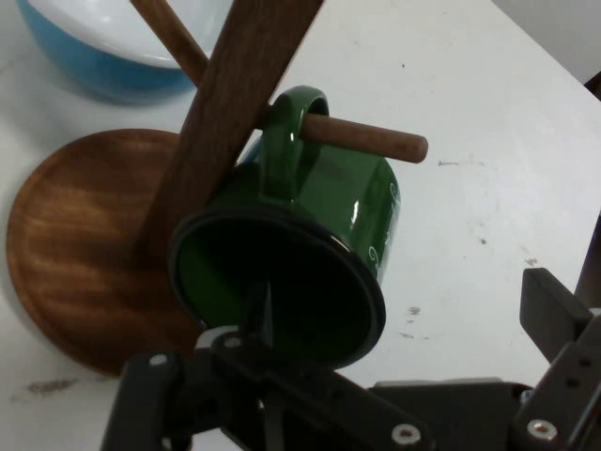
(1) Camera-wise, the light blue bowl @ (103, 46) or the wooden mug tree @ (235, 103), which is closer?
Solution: The wooden mug tree.
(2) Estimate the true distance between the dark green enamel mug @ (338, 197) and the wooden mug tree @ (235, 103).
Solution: Close to 0.054 metres.
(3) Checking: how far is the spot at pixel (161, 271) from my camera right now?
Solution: About 0.299 metres.
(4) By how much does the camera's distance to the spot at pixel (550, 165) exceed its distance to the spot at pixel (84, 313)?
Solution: My estimate is 0.245 metres.
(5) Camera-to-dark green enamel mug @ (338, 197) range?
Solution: The camera is 0.219 metres from the dark green enamel mug @ (338, 197).
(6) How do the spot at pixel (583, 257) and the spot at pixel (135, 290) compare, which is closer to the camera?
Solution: The spot at pixel (135, 290) is closer to the camera.
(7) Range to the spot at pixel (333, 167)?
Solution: Close to 0.230 metres.
